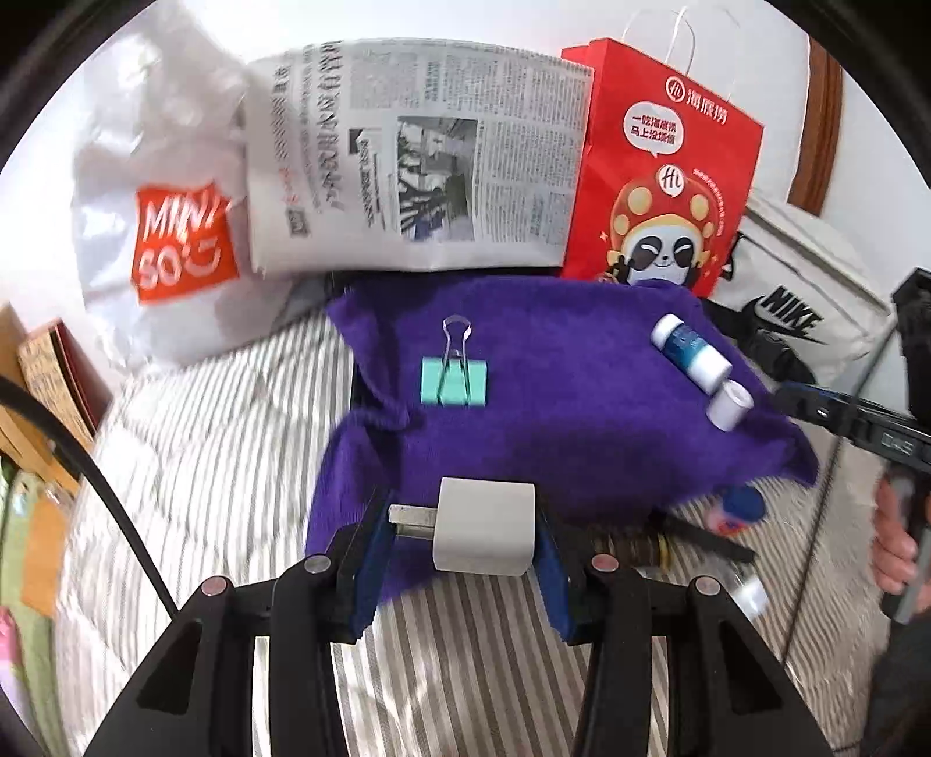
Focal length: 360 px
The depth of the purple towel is 23.1cm.
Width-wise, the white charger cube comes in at 2.7cm.
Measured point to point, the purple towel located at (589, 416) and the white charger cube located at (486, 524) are 16.0cm apart.
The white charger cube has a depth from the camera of 9.5cm.
